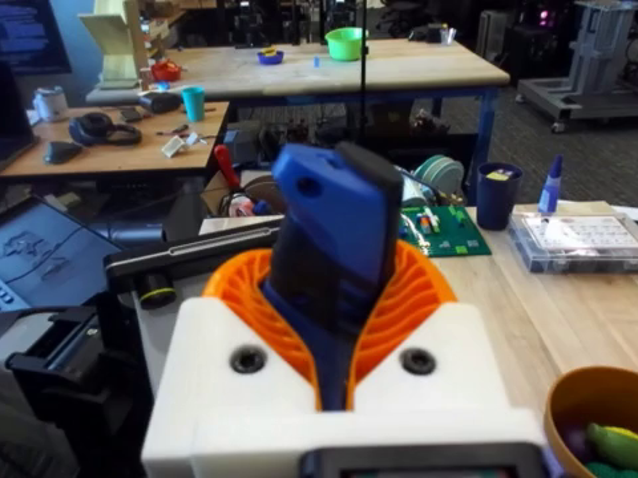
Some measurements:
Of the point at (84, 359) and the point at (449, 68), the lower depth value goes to the point at (84, 359).
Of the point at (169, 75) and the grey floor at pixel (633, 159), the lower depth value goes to the point at (169, 75).
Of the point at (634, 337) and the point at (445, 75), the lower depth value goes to the point at (634, 337).
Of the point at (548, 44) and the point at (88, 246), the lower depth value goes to the point at (88, 246).
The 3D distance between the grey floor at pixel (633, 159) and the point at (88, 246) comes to 10 ft.
